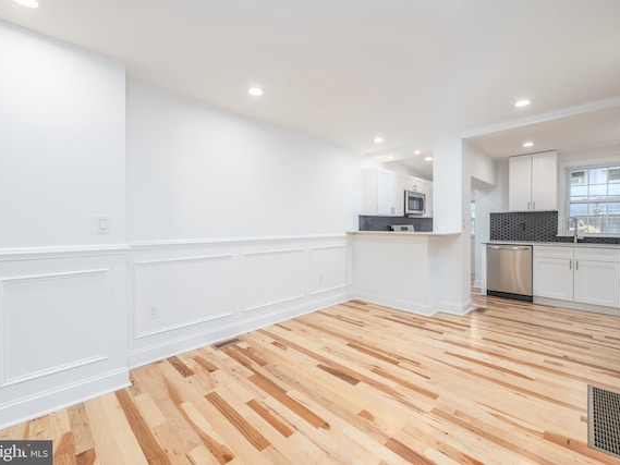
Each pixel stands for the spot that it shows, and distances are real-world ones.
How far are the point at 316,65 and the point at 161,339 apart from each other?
2595mm

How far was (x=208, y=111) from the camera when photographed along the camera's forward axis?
295 centimetres

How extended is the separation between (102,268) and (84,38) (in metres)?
1.51

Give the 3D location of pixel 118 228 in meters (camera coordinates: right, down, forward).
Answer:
(-1.37, -0.03, 2.20)

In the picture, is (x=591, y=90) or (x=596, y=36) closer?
(x=596, y=36)

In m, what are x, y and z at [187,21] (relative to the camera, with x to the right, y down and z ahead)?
(-0.71, -1.25, 1.79)

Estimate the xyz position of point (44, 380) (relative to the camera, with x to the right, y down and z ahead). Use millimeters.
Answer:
(-1640, 918, 1927)

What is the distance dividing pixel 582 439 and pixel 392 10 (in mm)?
2561

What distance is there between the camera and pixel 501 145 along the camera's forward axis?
394cm

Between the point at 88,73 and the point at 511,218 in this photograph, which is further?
the point at 511,218

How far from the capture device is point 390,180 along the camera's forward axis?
4.70m

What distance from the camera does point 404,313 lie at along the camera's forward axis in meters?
3.82

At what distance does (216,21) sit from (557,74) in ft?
8.33

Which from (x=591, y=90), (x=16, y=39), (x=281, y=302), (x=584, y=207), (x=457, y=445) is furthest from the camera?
(x=584, y=207)

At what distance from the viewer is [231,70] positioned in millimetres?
2316

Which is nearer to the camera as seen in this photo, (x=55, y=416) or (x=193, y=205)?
(x=55, y=416)

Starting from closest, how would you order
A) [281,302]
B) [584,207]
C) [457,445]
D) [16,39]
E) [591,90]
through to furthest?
[457,445] → [16,39] → [591,90] → [281,302] → [584,207]

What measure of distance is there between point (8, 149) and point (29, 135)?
140 millimetres

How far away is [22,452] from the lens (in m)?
1.60

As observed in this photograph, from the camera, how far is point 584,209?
4276mm

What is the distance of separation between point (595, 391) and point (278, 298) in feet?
9.43

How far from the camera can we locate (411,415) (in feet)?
5.78

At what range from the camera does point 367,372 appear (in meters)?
2.28
